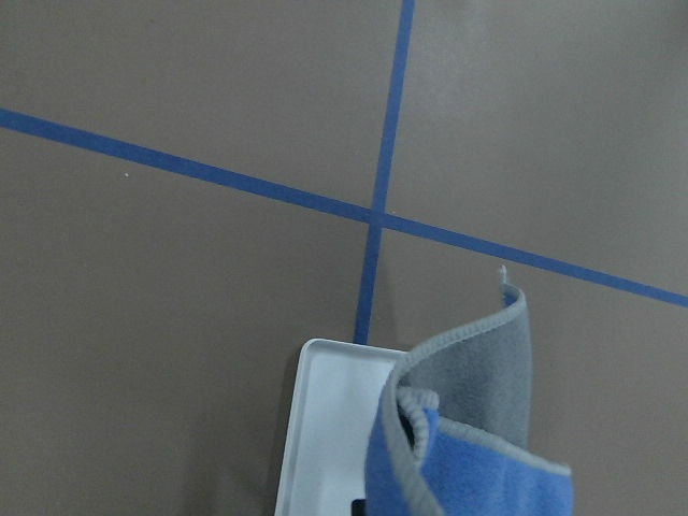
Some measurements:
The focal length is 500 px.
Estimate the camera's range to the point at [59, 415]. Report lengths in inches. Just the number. 10.1
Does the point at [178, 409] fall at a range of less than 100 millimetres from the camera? no
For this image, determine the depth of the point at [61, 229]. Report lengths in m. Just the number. 0.265
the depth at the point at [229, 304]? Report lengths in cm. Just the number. 29.4
